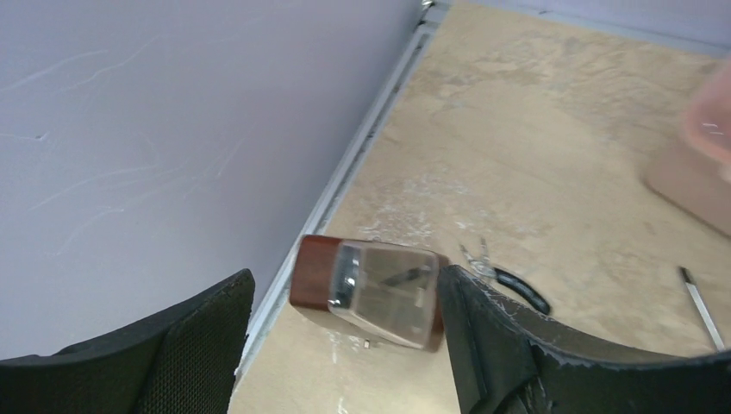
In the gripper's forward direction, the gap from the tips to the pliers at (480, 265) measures 12 cm.
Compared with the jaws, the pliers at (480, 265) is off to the right.
